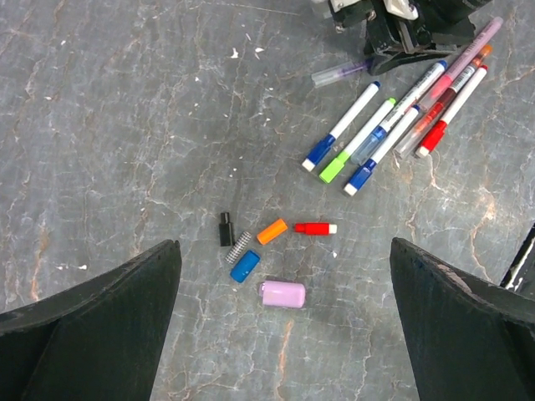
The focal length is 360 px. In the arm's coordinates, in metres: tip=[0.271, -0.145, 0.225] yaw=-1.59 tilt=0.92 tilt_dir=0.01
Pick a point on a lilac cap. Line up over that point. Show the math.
Lilac cap: at (283, 294)
Where the gripper would land: (295, 228)
Gap right in the picture: about -0.012 m
Gap up in the picture: about -0.063 m
Picture right, in the arm's axes = (cos(yaw), sin(yaw)) = (cos(-1.59), sin(-1.59)) = (-0.019, -1.000)
Picture up, in the arm's axes = (-sin(yaw), cos(yaw)) = (1.000, -0.019)
Move = gap right * picture right + gap up * picture up = -0.012 * (-0.019, -1.000) + (-0.063) * (1.000, -0.019) = (-0.063, 0.013) m
Target = tip + move = (0.271, -0.145) + (-0.063, 0.013) = (0.208, -0.132) m
Distance to move = sqrt((-0.063)^2 + 0.013^2) = 0.064 m
Lined up before the move (within 0.02 m)? 0.064 >= 0.02, so no
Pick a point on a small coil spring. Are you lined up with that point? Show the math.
Small coil spring: at (239, 246)
Where the gripper would land: (295, 228)
Gap right in the picture: about -0.056 m
Gap up in the picture: about -0.018 m
Picture right, in the arm's axes = (cos(yaw), sin(yaw)) = (cos(-1.59), sin(-1.59)) = (-0.019, -1.000)
Picture up, in the arm's axes = (-sin(yaw), cos(yaw)) = (1.000, -0.019)
Move = gap right * picture right + gap up * picture up = -0.056 * (-0.019, -1.000) + (-0.018) * (1.000, -0.019) = (-0.017, 0.056) m
Target = tip + move = (0.271, -0.145) + (-0.017, 0.056) = (0.254, -0.089) m
Distance to move = sqrt((-0.017)^2 + 0.056^2) = 0.059 m
Lined up (within 0.02 m)? 0.059 >= 0.02, so no
